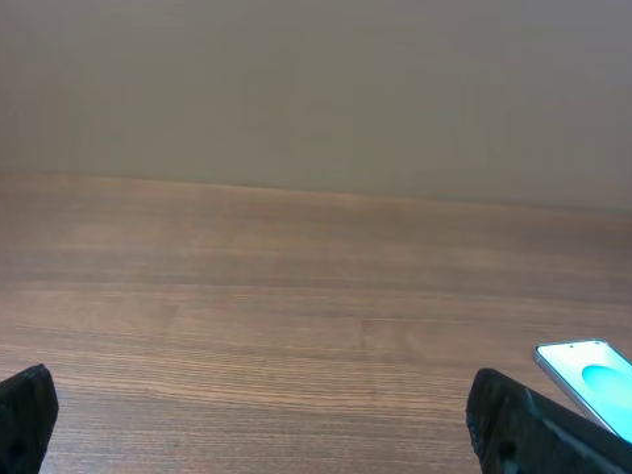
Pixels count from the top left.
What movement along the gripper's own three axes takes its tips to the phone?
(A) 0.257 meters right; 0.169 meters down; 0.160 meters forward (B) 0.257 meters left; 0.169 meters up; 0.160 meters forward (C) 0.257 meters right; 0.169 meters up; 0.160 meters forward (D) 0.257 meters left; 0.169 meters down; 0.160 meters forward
A
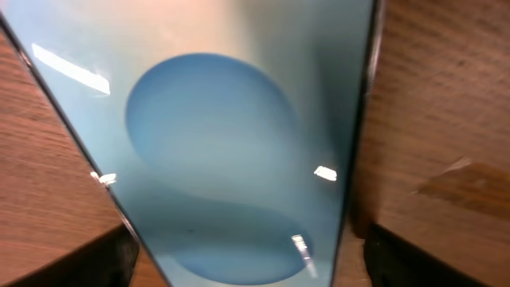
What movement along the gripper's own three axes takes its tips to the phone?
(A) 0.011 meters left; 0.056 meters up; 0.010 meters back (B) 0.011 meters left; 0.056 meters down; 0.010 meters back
A
